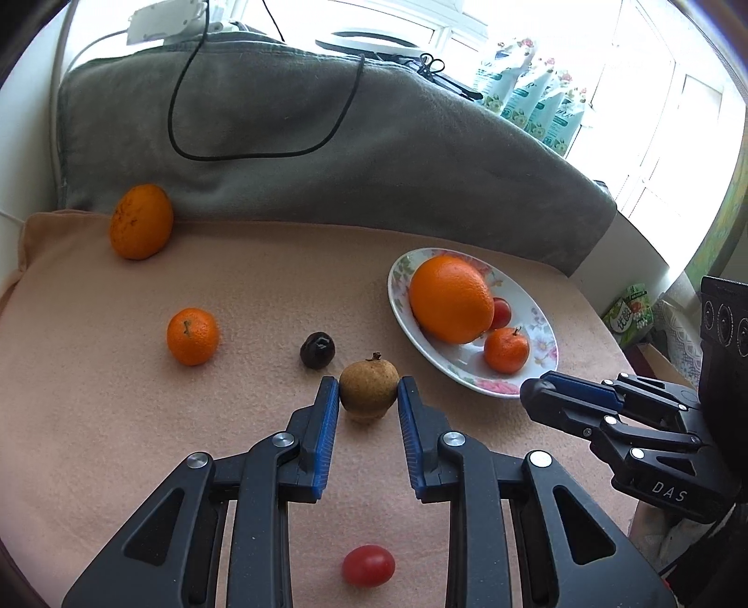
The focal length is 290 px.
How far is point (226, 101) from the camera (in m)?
0.173
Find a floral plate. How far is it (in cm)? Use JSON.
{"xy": [489, 383], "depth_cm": 19.5}
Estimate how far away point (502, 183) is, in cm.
29.8
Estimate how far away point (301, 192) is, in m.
0.250
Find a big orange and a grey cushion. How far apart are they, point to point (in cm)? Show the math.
Big orange: pixel (450, 298), depth: about 20.5 cm
Grey cushion: pixel (416, 159), depth: about 25.2 cm
Offset across the image: about 14.0 cm
Depth offset = 25.2 - 20.5 = 4.7 cm
Total distance = sqrt(offset across the image^2 + depth offset^2) = sqrt(14.0^2 + 4.7^2) = 14.8 cm
